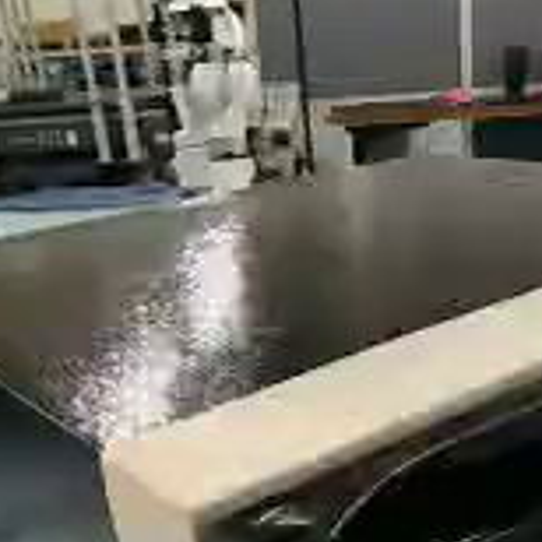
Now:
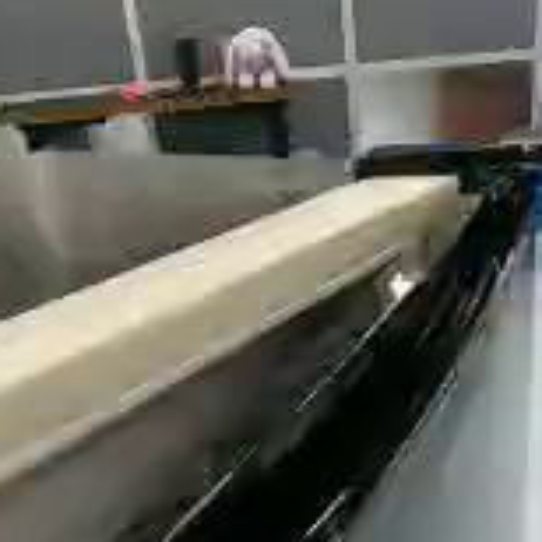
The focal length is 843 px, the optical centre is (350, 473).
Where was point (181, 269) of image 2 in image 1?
out of view
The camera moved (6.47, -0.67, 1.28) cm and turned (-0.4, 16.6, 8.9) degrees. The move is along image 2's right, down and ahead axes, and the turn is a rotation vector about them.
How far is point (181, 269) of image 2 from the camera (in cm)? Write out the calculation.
Match in image 1: out of view, so can't triangulate
Estimated depth ≈ 33.2 cm
